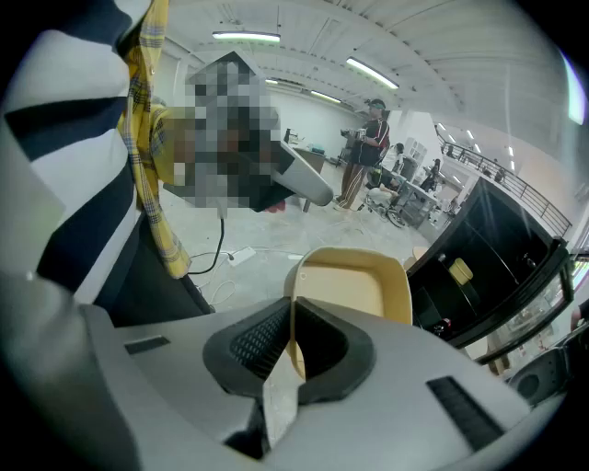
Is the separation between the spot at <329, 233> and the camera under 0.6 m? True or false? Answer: false
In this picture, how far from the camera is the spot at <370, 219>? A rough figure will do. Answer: I'd say 212 cm.
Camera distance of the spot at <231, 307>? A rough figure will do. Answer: 71 cm.
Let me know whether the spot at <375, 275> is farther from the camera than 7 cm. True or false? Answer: true
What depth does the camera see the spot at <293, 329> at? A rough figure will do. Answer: Looks like 10 cm.
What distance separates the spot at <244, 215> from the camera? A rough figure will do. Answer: It's roughly 137 cm from the lens.
